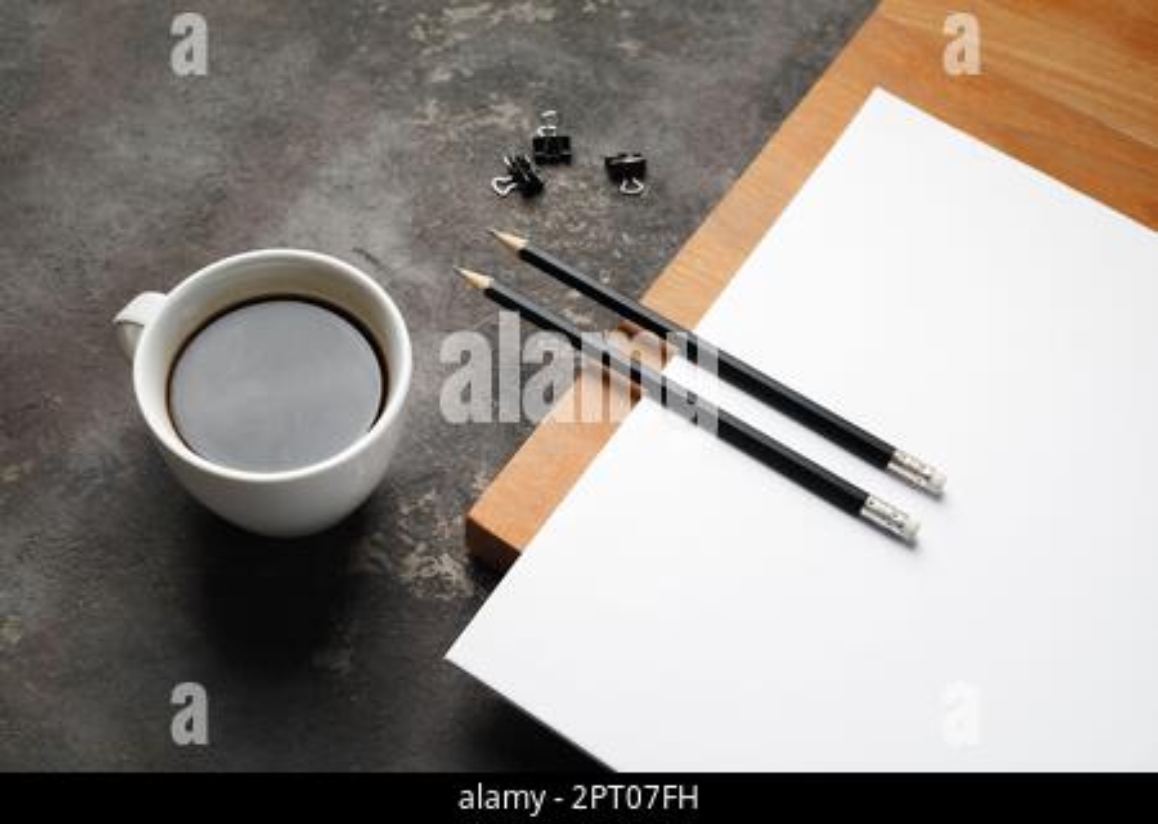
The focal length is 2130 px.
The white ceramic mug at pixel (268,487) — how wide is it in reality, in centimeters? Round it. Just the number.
9

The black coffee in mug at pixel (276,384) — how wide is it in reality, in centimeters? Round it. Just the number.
7

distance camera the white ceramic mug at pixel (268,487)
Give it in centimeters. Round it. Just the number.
67

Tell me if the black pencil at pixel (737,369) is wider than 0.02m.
Nope.

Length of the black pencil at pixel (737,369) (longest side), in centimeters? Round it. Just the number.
17

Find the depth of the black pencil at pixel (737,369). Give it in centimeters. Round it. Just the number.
72

